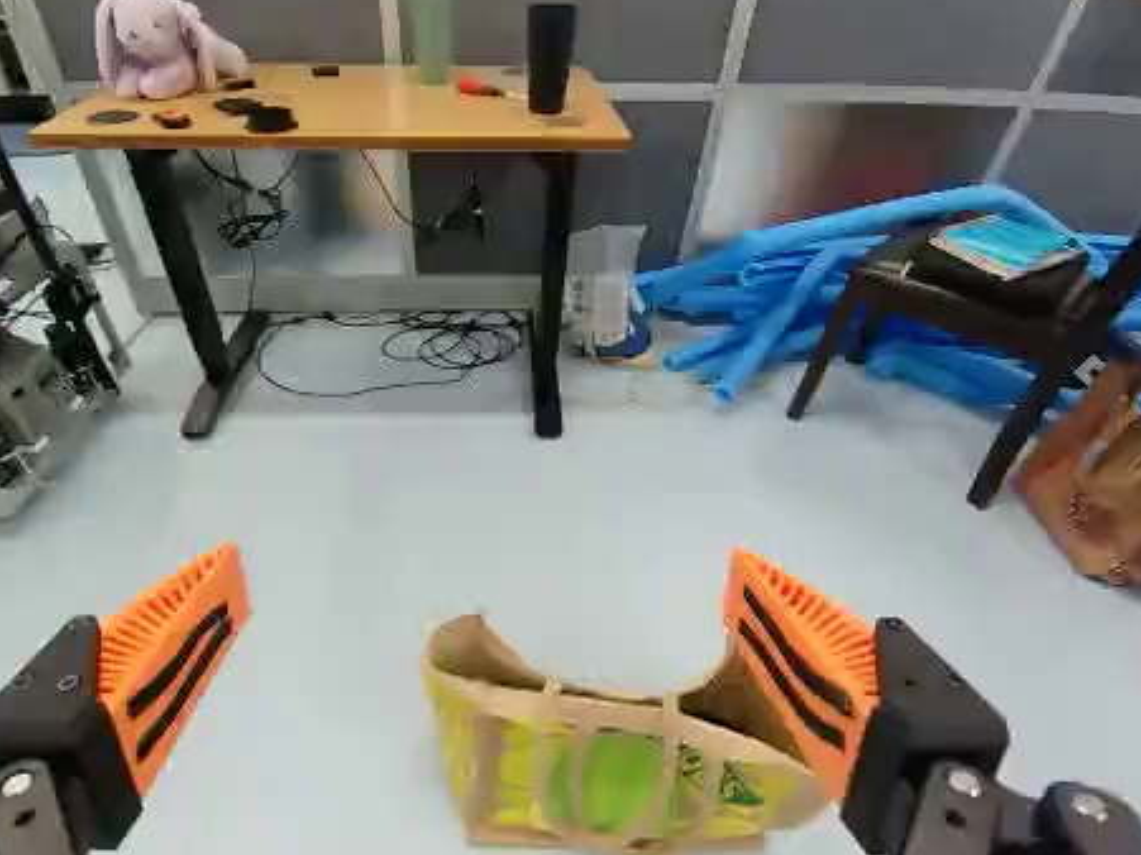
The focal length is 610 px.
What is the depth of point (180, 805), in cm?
88.5
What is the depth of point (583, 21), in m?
1.396
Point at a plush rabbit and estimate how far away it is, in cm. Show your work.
Location: (160, 51)
Edge pixels: (97, 41), (228, 41)
Size in the image = 228 − 97 = 131 px
Real size ≈ 24.8 cm
Distance from the camera = focal length × real size ÷ size in the image = 610 × 24.8 ÷ 131 = 115.5 cm
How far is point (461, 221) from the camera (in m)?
1.737
